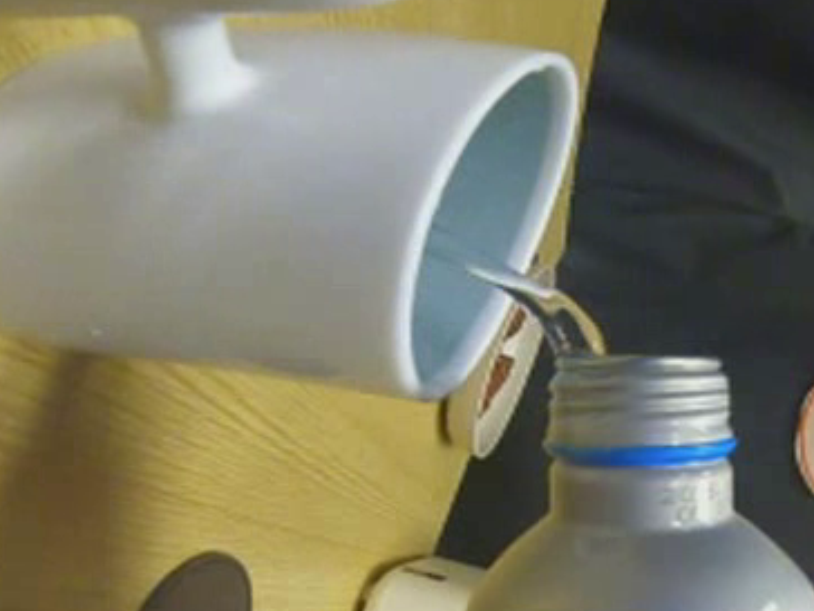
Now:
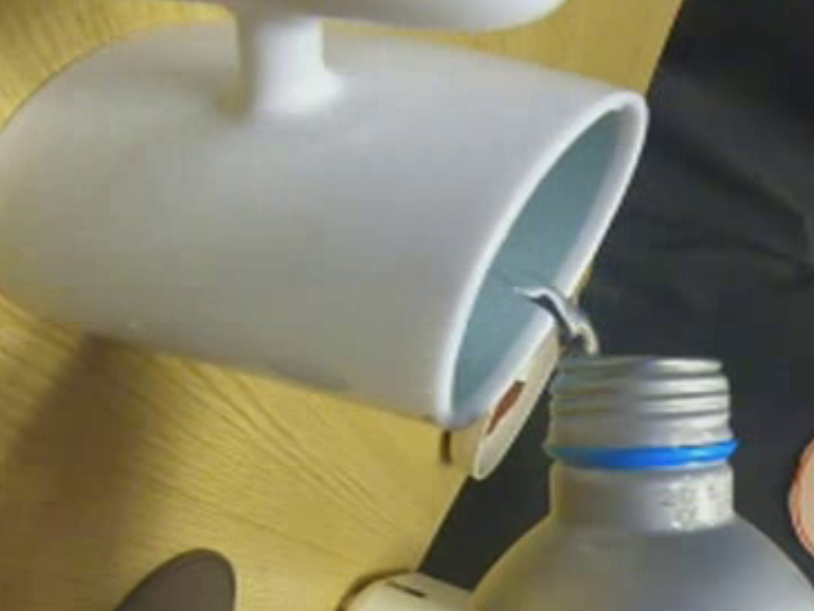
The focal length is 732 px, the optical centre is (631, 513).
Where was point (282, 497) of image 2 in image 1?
[286, 494]
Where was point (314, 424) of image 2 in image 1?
[306, 420]
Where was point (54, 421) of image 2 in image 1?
[47, 441]
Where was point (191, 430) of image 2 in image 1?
[181, 435]
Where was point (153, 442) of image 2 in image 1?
[147, 451]
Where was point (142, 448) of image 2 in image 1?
[136, 459]
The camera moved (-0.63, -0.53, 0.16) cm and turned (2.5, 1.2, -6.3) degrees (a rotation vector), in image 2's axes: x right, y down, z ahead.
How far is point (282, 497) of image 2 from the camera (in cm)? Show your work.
Match in image 1: (286, 494)
Lens distortion: too large to triangulate
Depth: about 31.5 cm
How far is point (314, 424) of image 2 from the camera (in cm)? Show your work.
Match in image 1: (306, 420)
Lens distortion: too large to triangulate
Depth: about 31.4 cm
